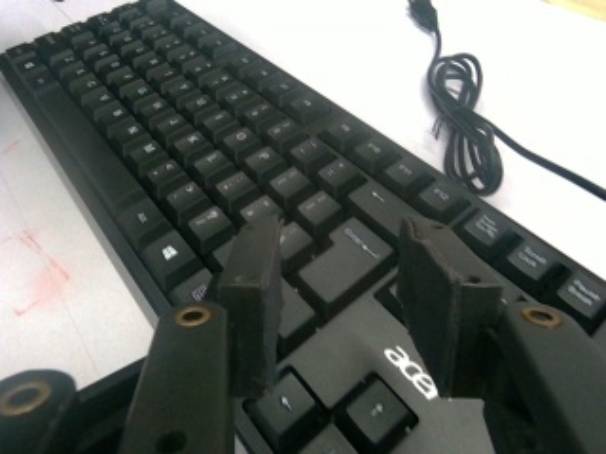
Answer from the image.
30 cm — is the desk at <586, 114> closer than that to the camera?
yep
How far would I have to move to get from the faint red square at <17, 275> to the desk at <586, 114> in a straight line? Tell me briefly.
Around 30.4 cm, point to point.
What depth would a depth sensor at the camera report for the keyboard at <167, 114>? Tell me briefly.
It's about 21.2 cm away.
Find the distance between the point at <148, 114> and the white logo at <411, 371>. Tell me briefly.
17.6 cm or so.
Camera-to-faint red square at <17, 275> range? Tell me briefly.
Estimated at 17.7 cm.
